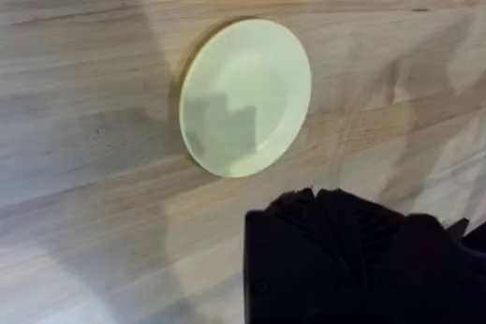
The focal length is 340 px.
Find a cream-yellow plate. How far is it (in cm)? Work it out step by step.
Position in the image: (244, 98)
Edges: (208, 170), (280, 26)
Size in the image = √((280 - 208)² + (170 - 26)²) = 161 px
Real size ≈ 11.2 cm
Depth = focal length × real size / size in the image = 340 × 11.2 / 161 = 23.7 cm
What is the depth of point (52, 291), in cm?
22.7
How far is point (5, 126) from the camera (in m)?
0.174
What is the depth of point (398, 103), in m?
0.370
